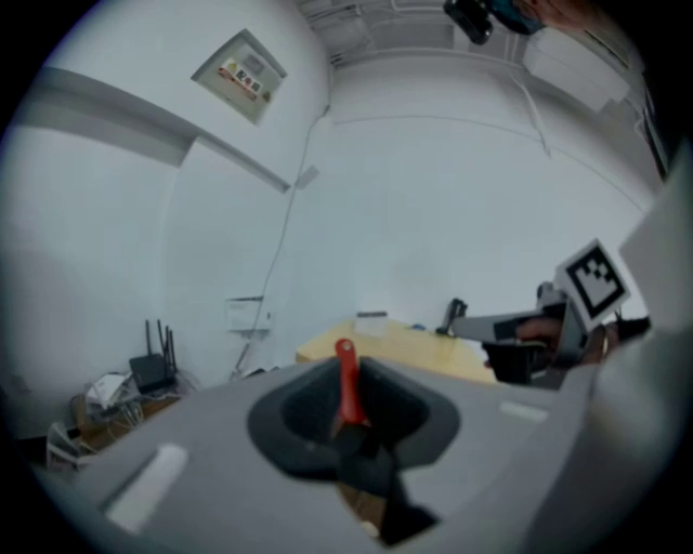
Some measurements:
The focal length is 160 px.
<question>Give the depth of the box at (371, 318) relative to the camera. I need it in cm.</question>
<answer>It's roughly 57.6 cm from the lens.</answer>
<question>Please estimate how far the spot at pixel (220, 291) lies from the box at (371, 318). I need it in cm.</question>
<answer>~78.9 cm</answer>
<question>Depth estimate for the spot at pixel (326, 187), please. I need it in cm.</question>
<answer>Around 102.2 cm.</answer>
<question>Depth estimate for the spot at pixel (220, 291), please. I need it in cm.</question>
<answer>Around 74.2 cm.</answer>
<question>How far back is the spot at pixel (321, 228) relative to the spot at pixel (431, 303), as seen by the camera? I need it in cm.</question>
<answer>Roughly 22.4 cm.</answer>
